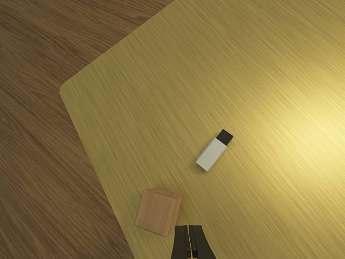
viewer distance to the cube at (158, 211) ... 20.0 centimetres
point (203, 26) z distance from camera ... 28.6 centimetres
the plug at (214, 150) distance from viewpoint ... 22.2 centimetres
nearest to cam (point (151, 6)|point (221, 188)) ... point (221, 188)
